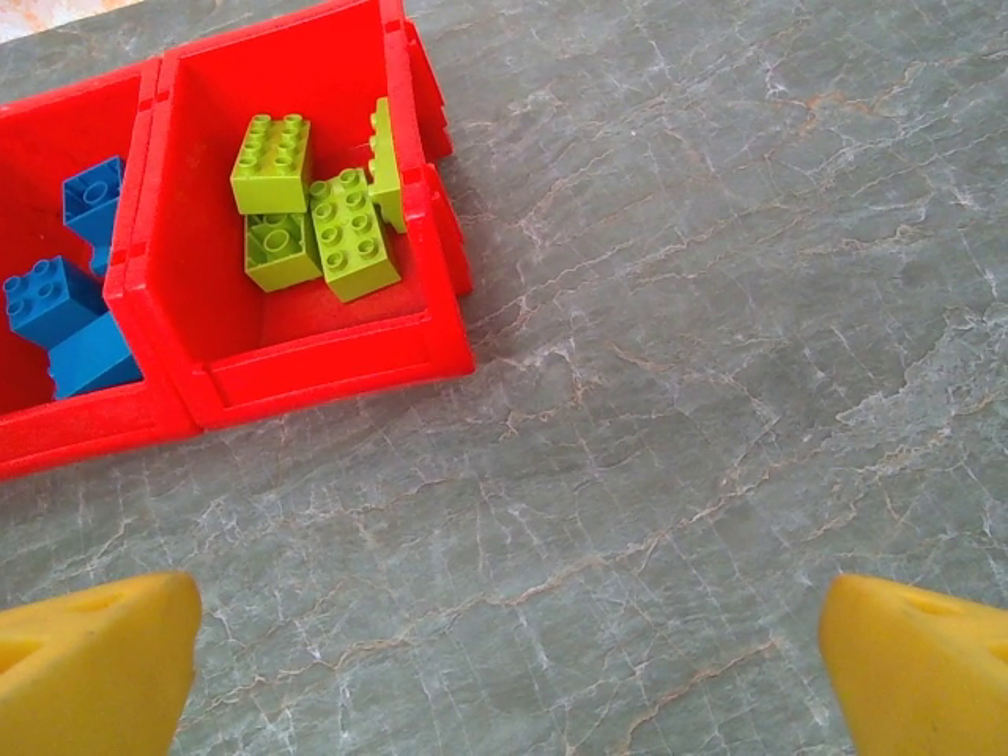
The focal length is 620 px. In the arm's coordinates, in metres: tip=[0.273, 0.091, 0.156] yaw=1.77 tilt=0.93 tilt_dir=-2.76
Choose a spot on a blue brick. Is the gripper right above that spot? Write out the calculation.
Blue brick: pixel (54, 300)
Going straight down, the gripper lands at: (610, 640)
Offset right in the image ≈ -0.247 m
Offset up in the image ≈ 0.150 m
Image right, in the arm's axes = (cos(yaw), sin(yaw)) = (cos(1.77), sin(1.77)) = (-0.198, 0.980)
Image up, in the arm's axes = (-sin(yaw), cos(yaw)) = (-0.980, -0.198)
Move = offset right * image right + offset up * image up = -0.247 * (-0.198, 0.980) + 0.150 * (-0.980, -0.198) = (-0.098, -0.272) m
New position = tip + move = (0.273, 0.091) + (-0.098, -0.272) = (0.175, -0.181) m
Length of the move = sqrt((-0.098)^2 + (-0.272)^2) = 0.289 m
Lined up (within 0.02 m)? 0.289 >= 0.02, so no
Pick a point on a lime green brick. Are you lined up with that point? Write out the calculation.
Lime green brick: pixel (358, 268)
Going straight down, the gripper lands at: (610, 640)
Offset right in the image ≈ -0.102 m
Offset up in the image ≈ 0.159 m
Image right, in the arm's axes = (cos(yaw), sin(yaw)) = (cos(1.77), sin(1.77)) = (-0.198, 0.980)
Image up, in the arm's axes = (-sin(yaw), cos(yaw)) = (-0.980, -0.198)
Move = offset right * image right + offset up * image up = -0.102 * (-0.198, 0.980) + 0.159 * (-0.980, -0.198) = (-0.136, -0.131) m
New position = tip + move = (0.273, 0.091) + (-0.136, -0.131) = (0.137, -0.040) m
Length of the move = sqrt((-0.136)^2 + (-0.131)^2) = 0.189 m
Lined up (within 0.02 m)? 0.189 >= 0.02, so no
